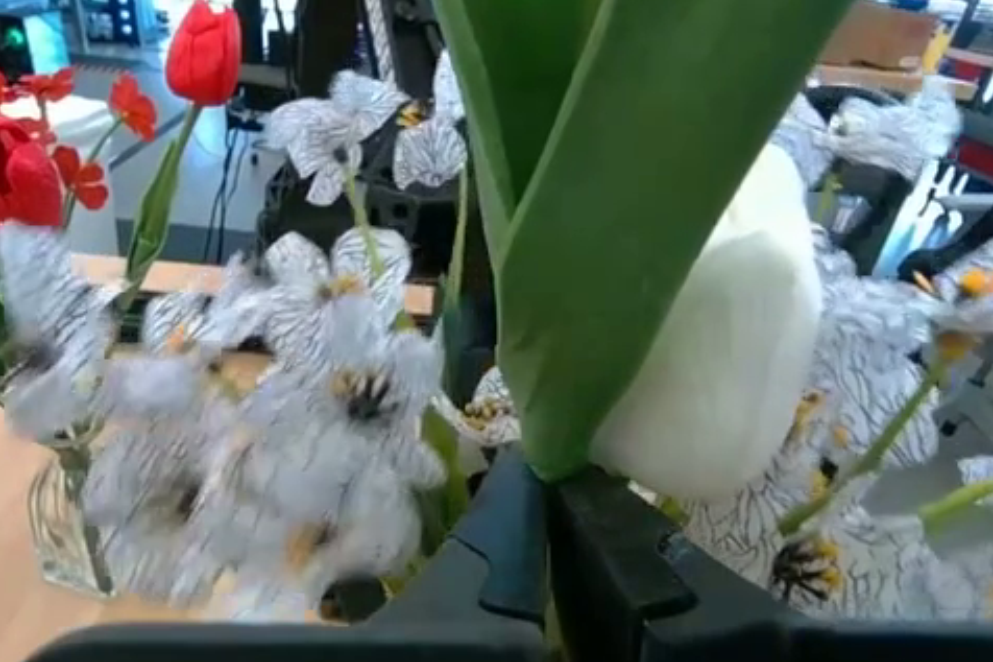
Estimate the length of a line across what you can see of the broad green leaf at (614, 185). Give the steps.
Real span ~ 2.1 cm
Edges: (547, 146), (704, 238)
Span in pixels = sqrt((704 - 547)**2 + (238 - 146)**2) = 182 px
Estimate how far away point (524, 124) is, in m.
0.08
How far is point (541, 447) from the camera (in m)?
0.10
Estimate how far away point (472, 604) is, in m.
0.06
